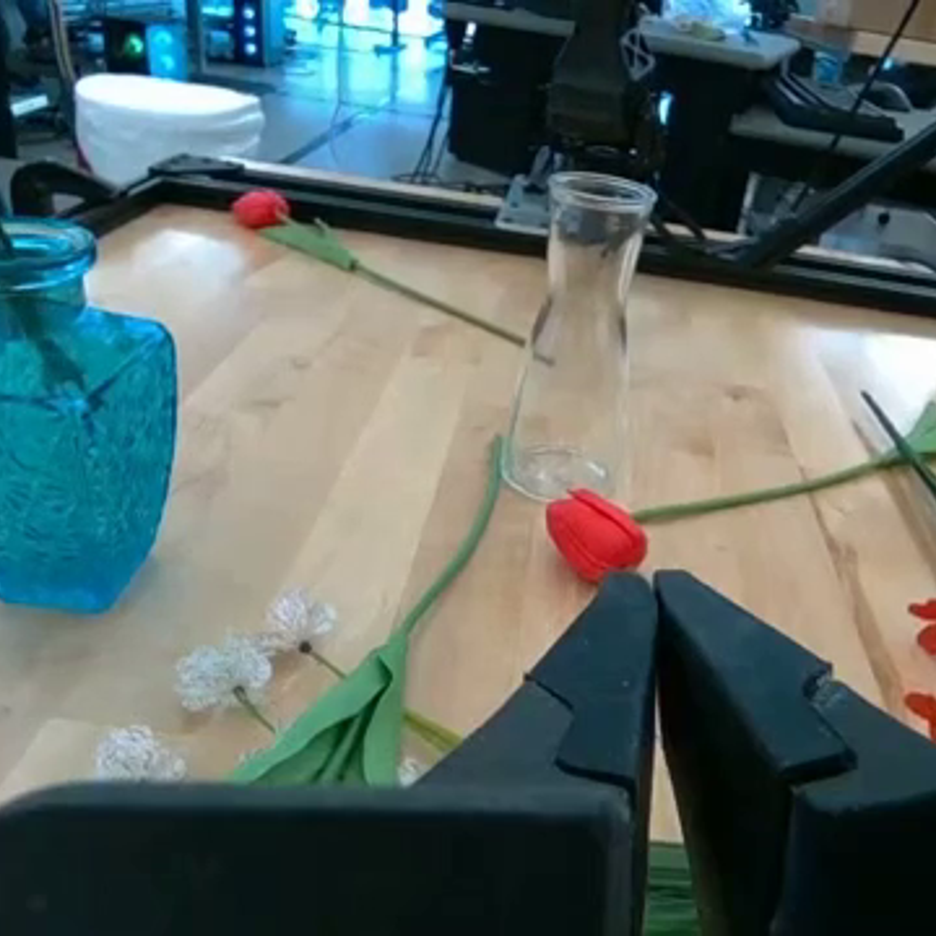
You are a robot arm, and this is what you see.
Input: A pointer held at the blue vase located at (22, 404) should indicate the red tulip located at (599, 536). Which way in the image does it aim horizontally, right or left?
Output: right
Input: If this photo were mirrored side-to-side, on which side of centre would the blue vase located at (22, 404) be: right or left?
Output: right
